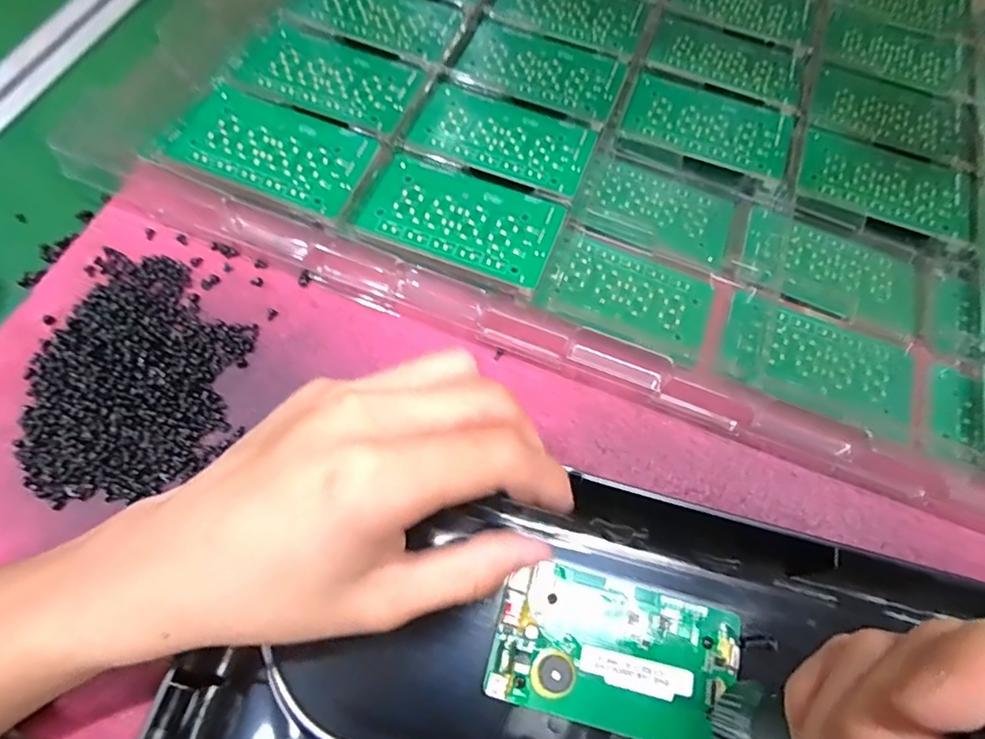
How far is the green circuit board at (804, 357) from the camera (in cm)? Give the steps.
Opposite edges: (722, 332), (912, 402)
True size ≈ 11.2 cm
Size in the image = √((912 − 722)² + (402 − 332)²) = 202 px
Focal length ≈ 580 px
Depth = focal length × true size / size in the image = 580 × 11.2 / 202 = 32.2 cm
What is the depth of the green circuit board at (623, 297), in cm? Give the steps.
Opposite edges: (547, 264), (706, 326)
True size ≈ 9.7 cm
Size in the image = √((706 − 547)² + (326 − 264)²) = 171 px
Depth = focal length × true size / size in the image = 580 × 9.7 / 171 = 32.9 cm
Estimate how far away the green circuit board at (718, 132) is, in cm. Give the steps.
Opposite edges: (628, 103), (788, 151)
True size ≈ 11.0 cm
Size in the image = √((788 − 628)² + (151 − 103)²) = 167 px
Depth = focal length × true size / size in the image = 580 × 11.0 / 167 = 38.2 cm
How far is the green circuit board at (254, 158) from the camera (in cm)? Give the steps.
Opposite edges: (183, 117), (357, 181)
True size ≈ 10.7 cm
Size in the image = √((357 − 183)² + (181 − 117)²) = 185 px
Depth = focal length × true size / size in the image = 580 × 10.7 / 185 = 33.5 cm
